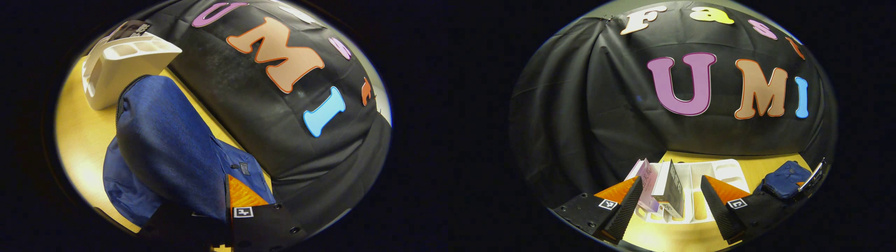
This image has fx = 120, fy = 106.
(1) Does the gap between the lens and the spot at pixel (238,129) exceed 100 cm? Reply YES or NO.
Solution: NO
(2) Along the viewing direction, how far away is the spot at pixel (192,64)?
Solution: 43.2 cm
(3) Calculate the distance from the spot at pixel (272,106) to the spot at pixel (312,101).
Solution: 20.0 cm
